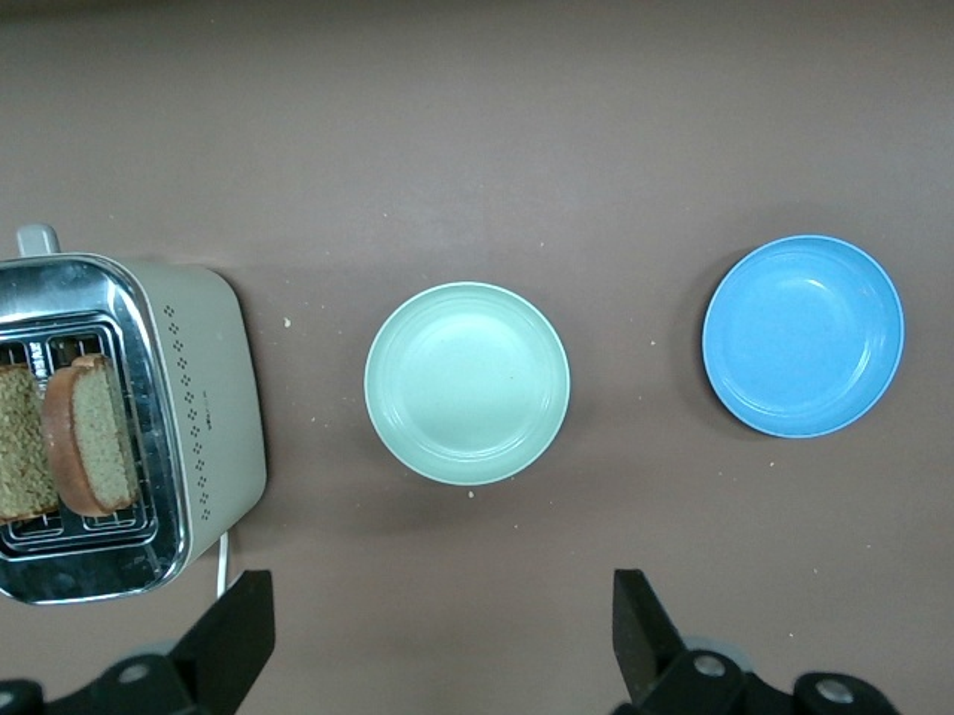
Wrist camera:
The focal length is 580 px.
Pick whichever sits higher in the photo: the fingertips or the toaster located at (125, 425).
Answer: The toaster located at (125, 425)
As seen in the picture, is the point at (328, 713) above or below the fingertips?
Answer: Below
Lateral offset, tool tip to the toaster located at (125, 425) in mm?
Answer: Left 239 millimetres
